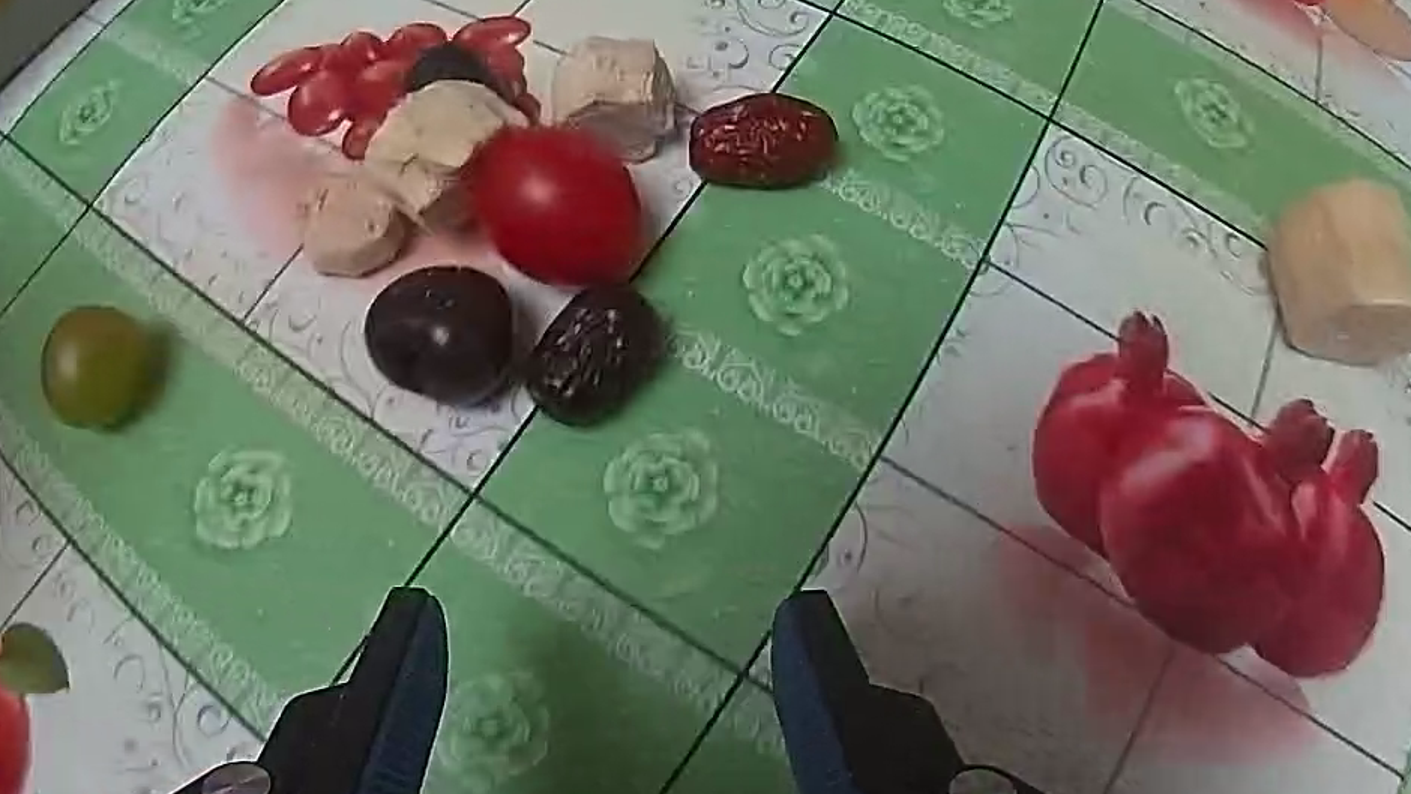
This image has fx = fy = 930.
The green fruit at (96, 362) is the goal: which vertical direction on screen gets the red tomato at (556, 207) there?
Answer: down
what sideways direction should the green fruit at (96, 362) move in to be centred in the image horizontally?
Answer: right
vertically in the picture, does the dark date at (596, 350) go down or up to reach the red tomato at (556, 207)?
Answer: up
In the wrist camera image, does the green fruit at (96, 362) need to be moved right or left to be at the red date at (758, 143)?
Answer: right
